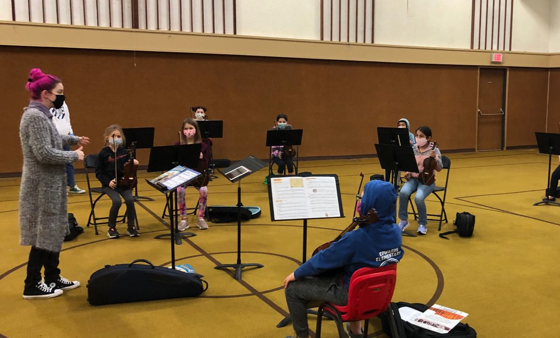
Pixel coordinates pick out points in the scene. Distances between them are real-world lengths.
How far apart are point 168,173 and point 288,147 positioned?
5.86 metres

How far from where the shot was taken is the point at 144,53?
11891 millimetres

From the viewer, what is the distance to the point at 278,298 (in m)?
4.40

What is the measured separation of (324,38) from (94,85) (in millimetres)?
6279

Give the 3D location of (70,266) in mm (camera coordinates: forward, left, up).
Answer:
(5250, 2212, -1026)

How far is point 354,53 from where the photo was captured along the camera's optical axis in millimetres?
14094

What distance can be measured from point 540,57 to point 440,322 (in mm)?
16261

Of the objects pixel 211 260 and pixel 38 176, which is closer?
pixel 38 176

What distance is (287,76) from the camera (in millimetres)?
13500

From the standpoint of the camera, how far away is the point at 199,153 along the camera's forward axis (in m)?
5.77

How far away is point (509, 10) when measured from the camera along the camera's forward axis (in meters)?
16.3

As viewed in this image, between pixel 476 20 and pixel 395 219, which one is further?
pixel 476 20

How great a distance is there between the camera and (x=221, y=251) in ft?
19.0

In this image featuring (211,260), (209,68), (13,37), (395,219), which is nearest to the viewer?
(395,219)

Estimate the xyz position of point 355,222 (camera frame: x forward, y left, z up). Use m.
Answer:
(3.02, -0.46, -0.32)

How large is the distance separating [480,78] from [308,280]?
14987mm

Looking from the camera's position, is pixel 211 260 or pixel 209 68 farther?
pixel 209 68

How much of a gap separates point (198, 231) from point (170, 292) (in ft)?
7.72

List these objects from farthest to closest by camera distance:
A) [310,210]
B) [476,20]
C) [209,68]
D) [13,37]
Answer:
[476,20] > [209,68] > [13,37] > [310,210]

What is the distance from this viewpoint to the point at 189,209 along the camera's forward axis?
7906 millimetres

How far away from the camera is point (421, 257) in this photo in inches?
218

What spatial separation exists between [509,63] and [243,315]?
606 inches

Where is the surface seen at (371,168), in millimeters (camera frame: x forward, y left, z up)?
(12695, -2320, 18)
